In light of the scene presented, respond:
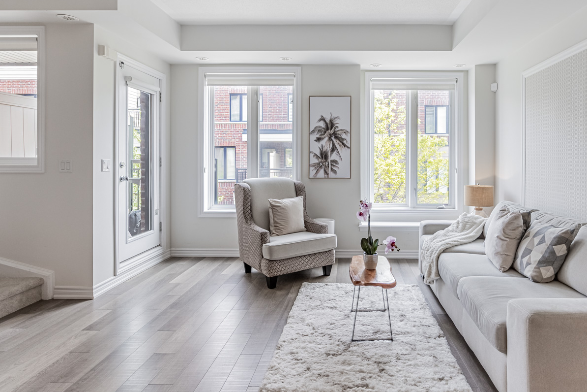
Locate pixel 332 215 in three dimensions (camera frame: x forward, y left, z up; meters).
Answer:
(5.51, -0.50, -0.24)

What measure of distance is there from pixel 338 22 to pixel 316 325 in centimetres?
313

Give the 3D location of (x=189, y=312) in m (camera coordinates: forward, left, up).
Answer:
(3.65, 0.82, -0.93)

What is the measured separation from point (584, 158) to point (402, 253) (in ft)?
8.74

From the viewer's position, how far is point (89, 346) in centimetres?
302

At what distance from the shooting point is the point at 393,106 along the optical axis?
565 centimetres

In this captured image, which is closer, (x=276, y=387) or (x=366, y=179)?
(x=276, y=387)

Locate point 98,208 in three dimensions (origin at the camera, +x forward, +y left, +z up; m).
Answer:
(4.09, 1.75, -0.10)

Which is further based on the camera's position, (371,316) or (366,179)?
(366,179)

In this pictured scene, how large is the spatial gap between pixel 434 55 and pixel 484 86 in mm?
920

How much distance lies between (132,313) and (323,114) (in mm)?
3113

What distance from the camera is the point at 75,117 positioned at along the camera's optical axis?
3953 millimetres

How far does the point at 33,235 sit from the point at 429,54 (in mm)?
4327

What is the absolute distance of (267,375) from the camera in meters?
2.50

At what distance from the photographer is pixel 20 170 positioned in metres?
4.04

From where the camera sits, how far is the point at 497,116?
5.13 m

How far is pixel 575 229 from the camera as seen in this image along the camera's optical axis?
2.77 metres

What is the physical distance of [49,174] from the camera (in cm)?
402

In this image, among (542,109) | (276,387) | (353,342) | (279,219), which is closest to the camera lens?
(276,387)

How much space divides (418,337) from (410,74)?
369 cm

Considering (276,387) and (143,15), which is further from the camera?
(143,15)

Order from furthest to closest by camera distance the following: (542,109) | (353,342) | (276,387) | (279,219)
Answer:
(279,219) → (542,109) → (353,342) → (276,387)

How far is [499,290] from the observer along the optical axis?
2.55 m
